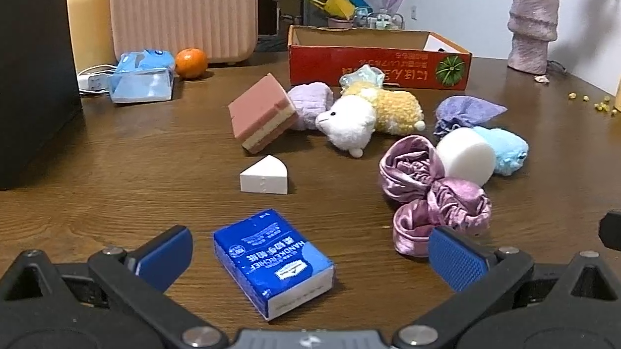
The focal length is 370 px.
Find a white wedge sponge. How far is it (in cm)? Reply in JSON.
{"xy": [264, 175], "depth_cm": 33.5}
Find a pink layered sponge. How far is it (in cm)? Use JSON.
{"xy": [262, 114], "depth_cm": 39.0}
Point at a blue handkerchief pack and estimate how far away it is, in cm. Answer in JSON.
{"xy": [272, 261], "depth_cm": 22.8}
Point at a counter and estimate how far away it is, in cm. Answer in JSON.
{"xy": [66, 164], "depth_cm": 37.3}
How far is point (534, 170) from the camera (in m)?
0.39
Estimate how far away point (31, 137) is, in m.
0.37
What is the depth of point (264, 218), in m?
0.27
